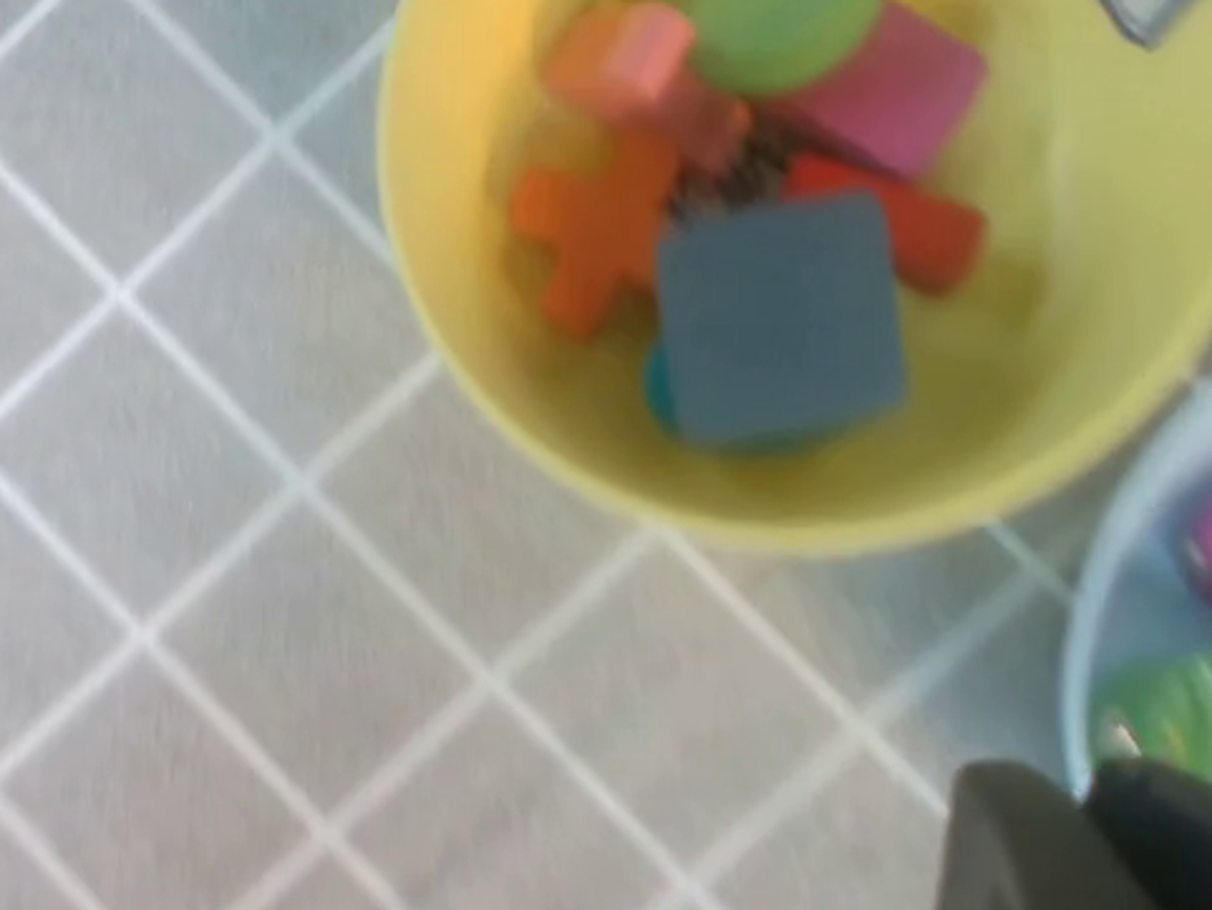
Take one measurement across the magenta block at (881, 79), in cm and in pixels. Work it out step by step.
Real size ≈ 2.4 cm
Endpoints: (838, 151), (921, 15)
Size in pixels = √((921 − 838)² + (151 − 15)²) = 159 px
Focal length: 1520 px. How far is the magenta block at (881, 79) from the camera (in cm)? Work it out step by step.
Distance = focal length × real size ÷ size in pixels = 1520 × 2.4 ÷ 159 = 22.9 cm
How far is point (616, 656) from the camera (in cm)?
25.6
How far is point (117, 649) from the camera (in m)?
0.267
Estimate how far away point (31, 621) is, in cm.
26.9
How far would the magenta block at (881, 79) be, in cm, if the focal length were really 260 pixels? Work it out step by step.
Distance = focal length × real size ÷ size in pixels = 260 × 2.4 ÷ 159 = 3.9 cm
